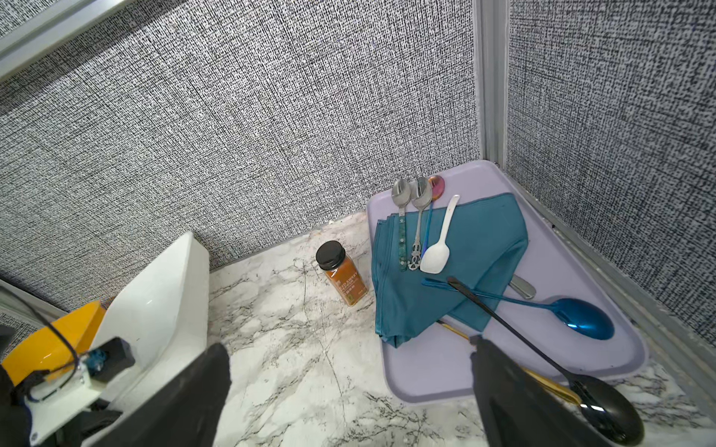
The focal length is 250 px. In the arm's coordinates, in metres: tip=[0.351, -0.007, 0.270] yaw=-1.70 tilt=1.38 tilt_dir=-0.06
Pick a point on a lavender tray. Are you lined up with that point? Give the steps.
Lavender tray: pixel (426, 368)
Spot straight below the gripper: below the picture
Error right in the picture ≈ 0.003 m
Error up in the picture ≈ 0.094 m
Picture right, in the arm's axes = (cos(yaw), sin(yaw)) = (cos(-1.70), sin(-1.70)) = (-0.129, -0.992)
Picture up, in the arm's axes = (-sin(yaw), cos(yaw)) = (0.992, -0.129)
Move = error right · picture right + error up · picture up = 0.003 · (-0.129, -0.992) + 0.094 · (0.992, -0.129) = (0.093, -0.015) m
Target = tip + move = (0.351, -0.007) + (0.093, -0.015) = (0.444, -0.022) m
Length of the move = √(0.093² + (-0.015)²) = 0.094 m
Lined up (within 0.02 m)? 0.094 ≥ 0.02, so no
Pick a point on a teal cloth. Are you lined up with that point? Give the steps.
Teal cloth: pixel (486, 241)
Spot straight below the gripper: below the picture
Error right in the picture ≈ 0.136 m
Error up in the picture ≈ 0.245 m
Picture right, in the arm's axes = (cos(yaw), sin(yaw)) = (cos(-1.70), sin(-1.70)) = (-0.129, -0.992)
Picture up, in the arm's axes = (-sin(yaw), cos(yaw)) = (0.992, -0.129)
Move = error right · picture right + error up · picture up = 0.136 · (-0.129, -0.992) + 0.245 · (0.992, -0.129) = (0.225, -0.167) m
Target = tip + move = (0.351, -0.007) + (0.225, -0.167) = (0.576, -0.174) m
Length of the move = √(0.225² + (-0.167)²) = 0.280 m
Lined up (within 0.02 m)? 0.280 ≥ 0.02, so no
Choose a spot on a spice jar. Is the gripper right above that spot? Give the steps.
Spice jar: pixel (334, 261)
Spot straight below the gripper: below the picture
Error right in the picture ≈ -0.085 m
Error up in the picture ≈ 0.205 m
Picture right, in the arm's axes = (cos(yaw), sin(yaw)) = (cos(-1.70), sin(-1.70)) = (-0.129, -0.992)
Picture up, in the arm's axes = (-sin(yaw), cos(yaw)) = (0.992, -0.129)
Move = error right · picture right + error up · picture up = -0.085 · (-0.129, -0.992) + 0.205 · (0.992, -0.129) = (0.214, 0.058) m
Target = tip + move = (0.351, -0.007) + (0.214, 0.058) = (0.565, 0.051) m
Length of the move = √(0.214² + 0.058²) = 0.222 m
Lined up (within 0.02 m)? 0.222 ≥ 0.02, so no
